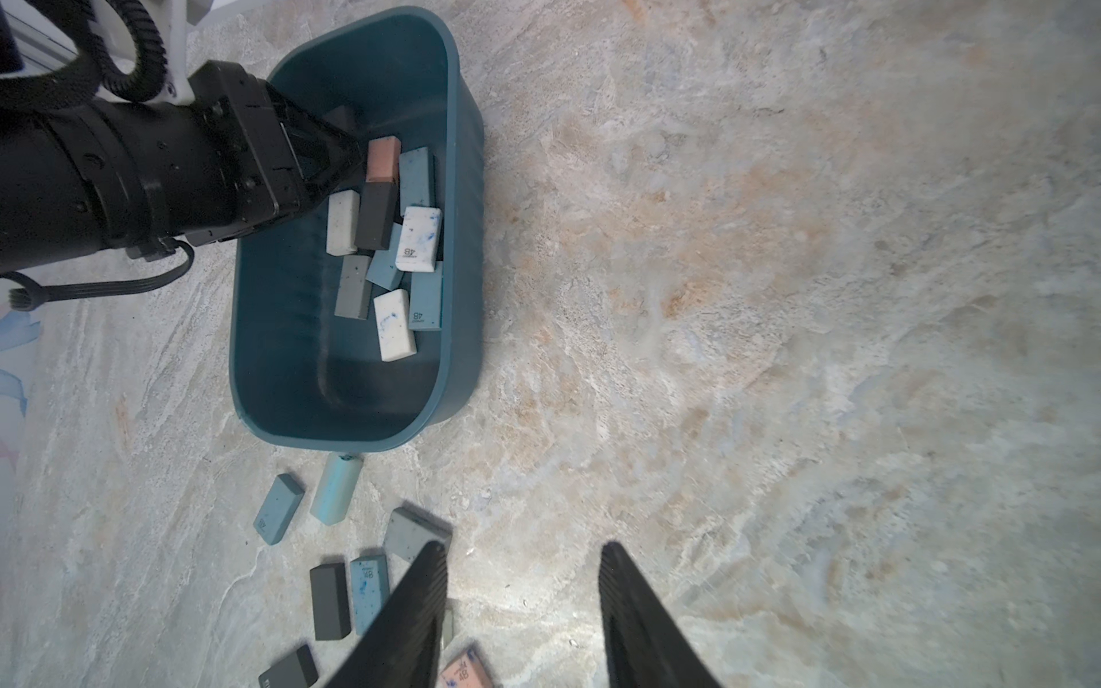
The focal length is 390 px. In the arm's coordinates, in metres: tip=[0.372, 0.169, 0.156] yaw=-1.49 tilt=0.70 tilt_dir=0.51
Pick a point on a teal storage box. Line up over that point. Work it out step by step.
Teal storage box: pixel (319, 395)
Spot straight below the gripper: (608, 476)
Offset right in the picture ≈ -0.211 m
Offset up in the picture ≈ 0.046 m
Picture right, in the arm's axes = (cos(yaw), sin(yaw)) = (cos(-1.49), sin(-1.49)) = (0.081, -0.997)
Picture up, in the arm's axes = (-sin(yaw), cos(yaw)) = (0.997, 0.081)
Move = offset right × picture right + offset up × picture up = -0.211 × (0.081, -0.997) + 0.046 × (0.997, 0.081) = (0.029, 0.214) m
Goal = tip + move = (0.372, 0.169) + (0.029, 0.214) = (0.401, 0.383) m
Length of the move = √(0.029² + 0.214²) = 0.216 m
Lined up before moving (within 0.02 m)? 0.216 ≥ 0.02, so no
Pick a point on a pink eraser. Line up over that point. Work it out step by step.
Pink eraser: pixel (384, 149)
Spot straight below the gripper: (608, 476)
Offset right in the picture ≈ -0.158 m
Offset up in the picture ≈ 0.217 m
Picture right, in the arm's axes = (cos(yaw), sin(yaw)) = (cos(-1.49), sin(-1.49)) = (0.081, -0.997)
Picture up, in the arm's axes = (-sin(yaw), cos(yaw)) = (0.997, 0.081)
Move = offset right × picture right + offset up × picture up = -0.158 × (0.081, -0.997) + 0.217 × (0.997, 0.081) = (0.204, 0.175) m
Goal = tip + move = (0.372, 0.169) + (0.204, 0.175) = (0.576, 0.344) m
Length of the move = √(0.204² + 0.175²) = 0.269 m
Lined up before moving (within 0.02 m)? 0.269 ≥ 0.02, so no
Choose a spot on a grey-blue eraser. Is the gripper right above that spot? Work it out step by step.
Grey-blue eraser: pixel (284, 495)
Spot straight below the gripper: (608, 476)
Offset right in the picture ≈ -0.244 m
Offset up in the picture ≈ -0.024 m
Picture right, in the arm's axes = (cos(yaw), sin(yaw)) = (cos(-1.49), sin(-1.49)) = (0.081, -0.997)
Picture up, in the arm's axes = (-sin(yaw), cos(yaw)) = (0.997, 0.081)
Move = offset right × picture right + offset up × picture up = -0.244 × (0.081, -0.997) + (-0.024) × (0.997, 0.081) = (-0.044, 0.241) m
Goal = tip + move = (0.372, 0.169) + (-0.044, 0.241) = (0.328, 0.410) m
Length of the move = √((-0.044)² + 0.241²) = 0.245 m
Lined up (within 0.02 m)? 0.245 ≥ 0.02, so no
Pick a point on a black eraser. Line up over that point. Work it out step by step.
Black eraser: pixel (327, 577)
Spot straight below the gripper: (608, 476)
Offset right in the picture ≈ -0.199 m
Offset up in the picture ≈ -0.074 m
Picture right, in the arm's axes = (cos(yaw), sin(yaw)) = (cos(-1.49), sin(-1.49)) = (0.081, -0.997)
Picture up, in the arm's axes = (-sin(yaw), cos(yaw)) = (0.997, 0.081)
Move = offset right × picture right + offset up × picture up = -0.199 × (0.081, -0.997) + (-0.074) × (0.997, 0.081) = (-0.090, 0.192) m
Goal = tip + move = (0.372, 0.169) + (-0.090, 0.192) = (0.282, 0.361) m
Length of the move = √((-0.090)² + 0.192²) = 0.212 m
Lined up before moving (within 0.02 m)? 0.212 ≥ 0.02, so no
